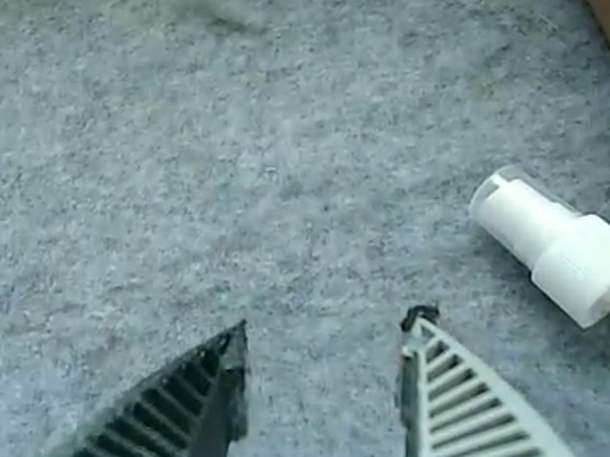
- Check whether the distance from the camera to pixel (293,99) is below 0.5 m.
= yes
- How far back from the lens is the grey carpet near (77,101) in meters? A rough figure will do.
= 0.25
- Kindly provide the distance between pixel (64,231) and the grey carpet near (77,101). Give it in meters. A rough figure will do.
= 0.05
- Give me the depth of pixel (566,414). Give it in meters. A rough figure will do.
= 0.17
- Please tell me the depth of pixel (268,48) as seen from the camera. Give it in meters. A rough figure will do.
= 0.24
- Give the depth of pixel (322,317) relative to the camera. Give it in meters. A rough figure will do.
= 0.19
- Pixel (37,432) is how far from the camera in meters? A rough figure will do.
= 0.19
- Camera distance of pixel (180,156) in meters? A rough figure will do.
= 0.23
